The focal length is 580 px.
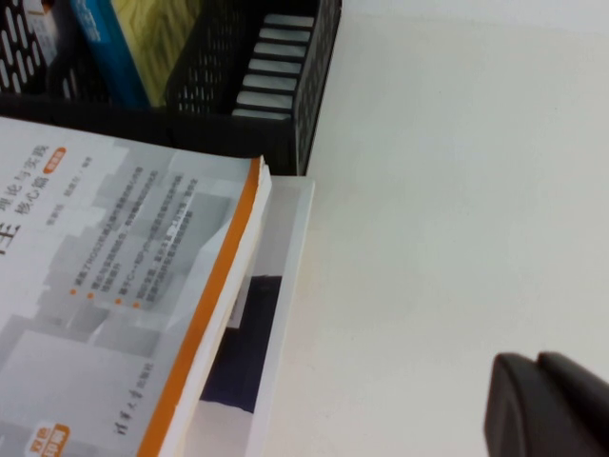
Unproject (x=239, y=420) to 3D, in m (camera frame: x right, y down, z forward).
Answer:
(-0.033, 0.093, 0.301)

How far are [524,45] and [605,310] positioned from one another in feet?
0.93

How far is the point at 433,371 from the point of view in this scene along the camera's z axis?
363 millimetres

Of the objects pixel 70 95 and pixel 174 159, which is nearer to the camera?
pixel 174 159

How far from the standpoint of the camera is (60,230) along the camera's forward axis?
288mm

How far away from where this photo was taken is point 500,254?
41.4 centimetres

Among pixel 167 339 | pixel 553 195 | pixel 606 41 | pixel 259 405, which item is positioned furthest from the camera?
pixel 606 41

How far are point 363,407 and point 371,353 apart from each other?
0.116 feet

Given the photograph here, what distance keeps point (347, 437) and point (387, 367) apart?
0.05m

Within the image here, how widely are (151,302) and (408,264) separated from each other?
0.20m

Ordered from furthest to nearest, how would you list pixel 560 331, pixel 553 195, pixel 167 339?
pixel 553 195 > pixel 560 331 > pixel 167 339

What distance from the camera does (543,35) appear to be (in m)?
0.56

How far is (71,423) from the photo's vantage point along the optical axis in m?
0.23

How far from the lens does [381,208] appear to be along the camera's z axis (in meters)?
0.44

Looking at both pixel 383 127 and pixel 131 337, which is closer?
pixel 131 337

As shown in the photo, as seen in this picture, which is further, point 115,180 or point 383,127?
point 383,127

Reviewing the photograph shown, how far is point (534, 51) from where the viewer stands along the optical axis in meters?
0.55

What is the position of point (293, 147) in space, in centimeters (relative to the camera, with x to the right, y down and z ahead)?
(-0.6, -6.2, 37.9)

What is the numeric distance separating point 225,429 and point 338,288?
0.444 ft

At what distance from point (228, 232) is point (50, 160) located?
11.0cm

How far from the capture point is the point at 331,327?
38.1cm

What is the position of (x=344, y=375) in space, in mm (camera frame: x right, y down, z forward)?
(26, 84, 362)

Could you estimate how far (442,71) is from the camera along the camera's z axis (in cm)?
53.1
